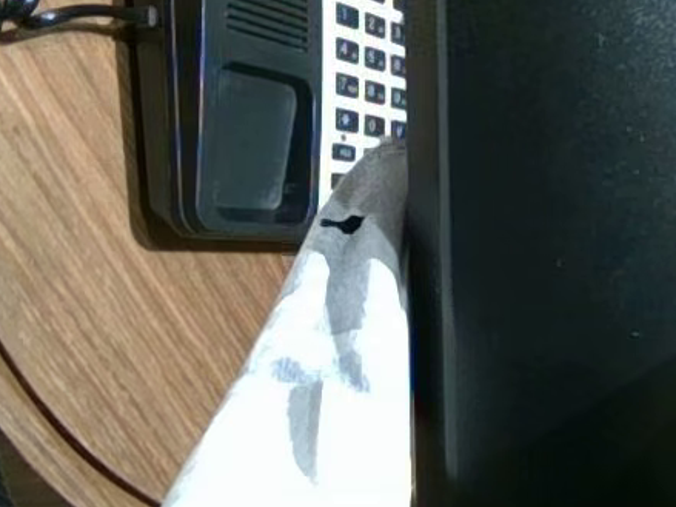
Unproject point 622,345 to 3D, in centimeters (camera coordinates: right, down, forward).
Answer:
(3.3, 1.1, 11.4)

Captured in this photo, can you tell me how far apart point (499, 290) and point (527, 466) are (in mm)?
21

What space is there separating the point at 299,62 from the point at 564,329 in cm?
30.6

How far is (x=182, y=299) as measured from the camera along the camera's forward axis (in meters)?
0.39

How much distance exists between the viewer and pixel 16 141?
0.34 m

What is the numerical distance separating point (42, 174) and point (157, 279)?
58 millimetres

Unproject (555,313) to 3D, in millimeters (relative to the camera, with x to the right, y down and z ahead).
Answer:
(25, 7, 114)

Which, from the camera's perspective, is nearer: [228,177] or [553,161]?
[553,161]

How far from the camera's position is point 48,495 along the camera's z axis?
0.33m

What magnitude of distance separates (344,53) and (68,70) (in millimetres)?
117

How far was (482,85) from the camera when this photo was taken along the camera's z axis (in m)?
0.11

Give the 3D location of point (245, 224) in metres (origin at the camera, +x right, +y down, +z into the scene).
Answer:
(-0.033, -0.012, 0.390)

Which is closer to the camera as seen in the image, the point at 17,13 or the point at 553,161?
the point at 553,161

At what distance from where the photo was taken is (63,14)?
0.35 m

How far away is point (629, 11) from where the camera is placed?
109mm

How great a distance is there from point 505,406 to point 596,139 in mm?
33

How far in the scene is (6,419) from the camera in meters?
0.32

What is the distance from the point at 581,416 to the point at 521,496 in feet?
0.04

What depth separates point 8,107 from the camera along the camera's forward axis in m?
0.34

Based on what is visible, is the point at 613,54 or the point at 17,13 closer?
the point at 613,54

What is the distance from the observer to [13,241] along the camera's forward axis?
1.108ft
